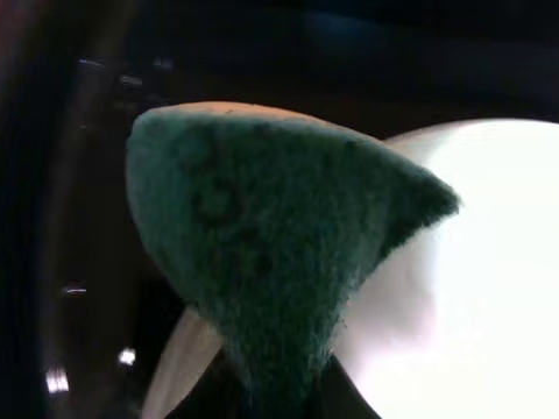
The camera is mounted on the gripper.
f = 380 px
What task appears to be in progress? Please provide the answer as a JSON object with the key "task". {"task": "possibly wiping or scrubbing a white dish with a green scouring sponge"}
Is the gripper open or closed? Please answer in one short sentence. The gripper appears to be closed on an object.
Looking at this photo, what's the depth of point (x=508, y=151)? 9.6 cm.
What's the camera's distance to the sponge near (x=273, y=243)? 6.9 cm.
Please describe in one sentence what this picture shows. A dark green, rough-textured piece of material, bent into a curve, is held in front of a round white object against a dark, blurry background.
